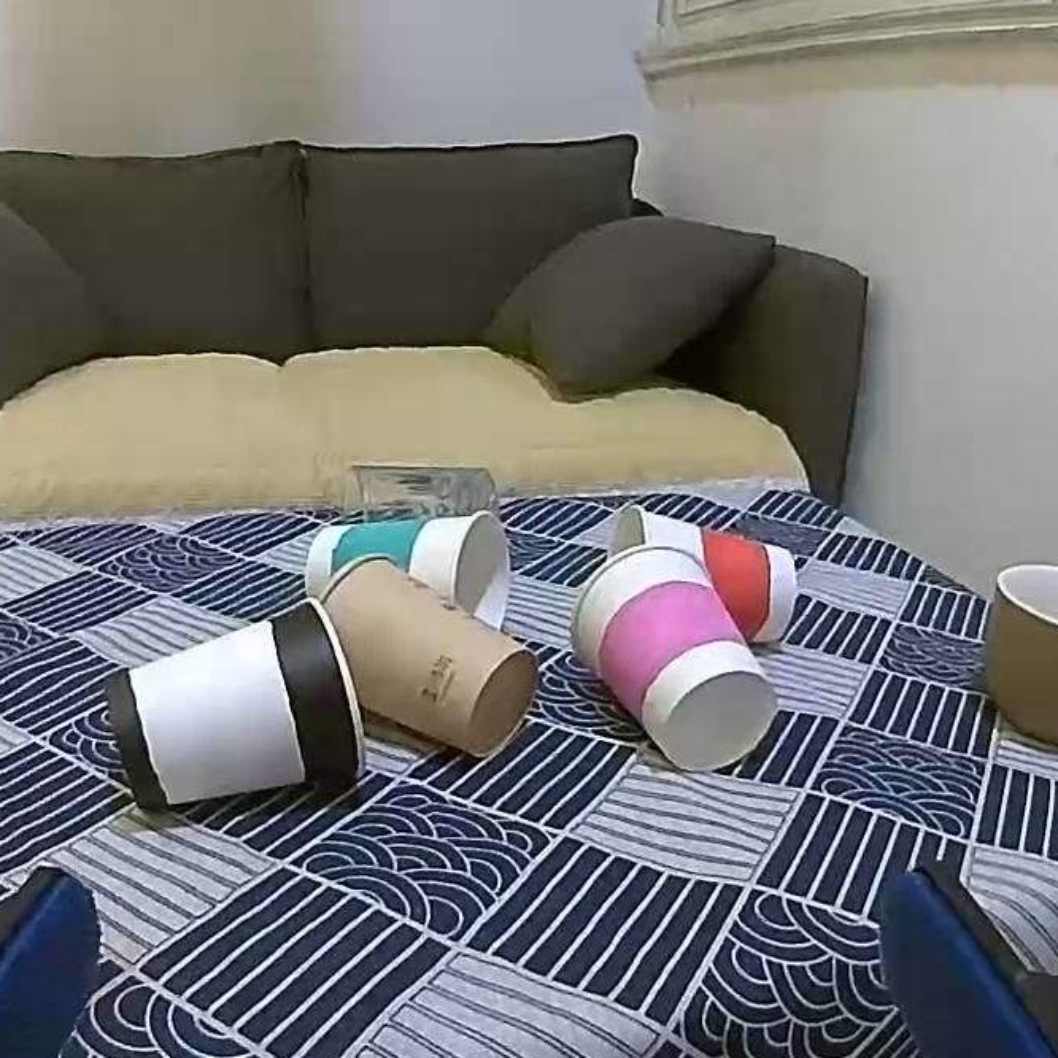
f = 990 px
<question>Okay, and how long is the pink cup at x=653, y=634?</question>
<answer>Estimated 107 millimeters.</answer>
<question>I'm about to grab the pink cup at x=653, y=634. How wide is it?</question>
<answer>I'd estimate 60 millimeters.</answer>
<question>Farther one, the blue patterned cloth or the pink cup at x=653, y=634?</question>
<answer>The pink cup is the more distant one.</answer>
